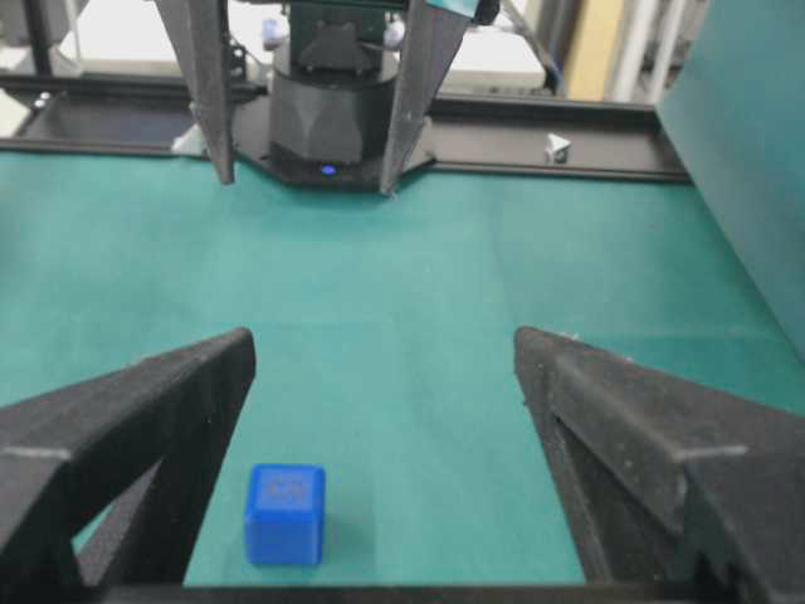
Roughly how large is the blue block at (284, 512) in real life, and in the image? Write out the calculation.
Physical size ≈ 5.1 cm
Edge pixels: (283, 564), (286, 466)
Size in pixels = √((286 - 283)² + (564 - 466)²) = 98 px
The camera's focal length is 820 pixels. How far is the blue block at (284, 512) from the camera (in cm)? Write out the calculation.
Distance = focal length × physical size / size in pixels = 820 × 5.1 / 98 = 42.7 cm
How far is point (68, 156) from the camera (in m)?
0.726
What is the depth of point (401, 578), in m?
0.432
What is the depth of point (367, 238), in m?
0.678
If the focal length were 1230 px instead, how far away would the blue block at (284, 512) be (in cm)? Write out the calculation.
Distance = focal length × physical size / size in pixels = 1230 × 5.1 / 98 = 64.0 cm
